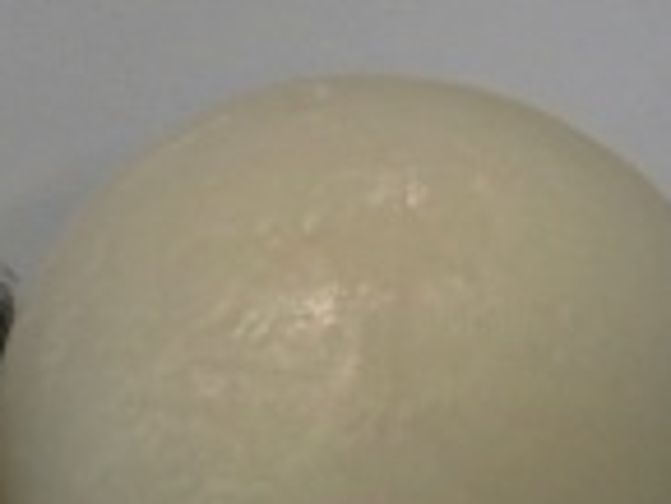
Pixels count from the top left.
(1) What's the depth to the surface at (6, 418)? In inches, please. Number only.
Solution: 3.1
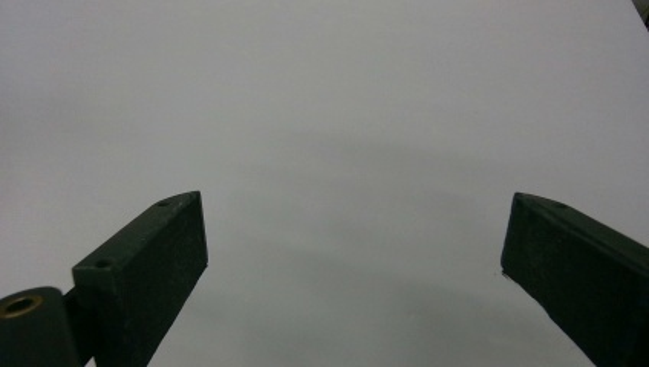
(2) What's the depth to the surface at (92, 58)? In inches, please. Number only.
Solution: 8.6
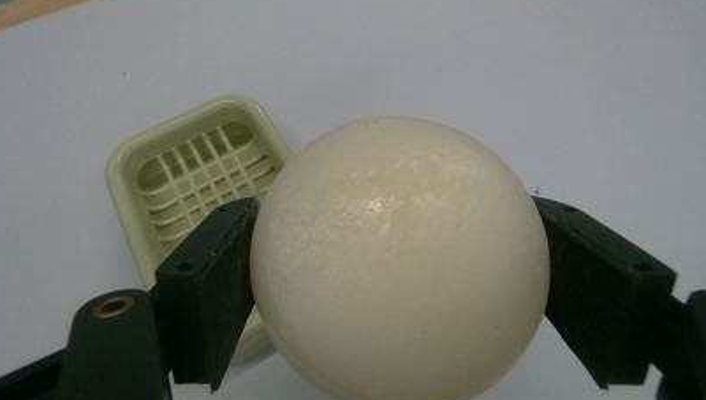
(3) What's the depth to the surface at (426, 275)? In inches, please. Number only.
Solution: 2.8
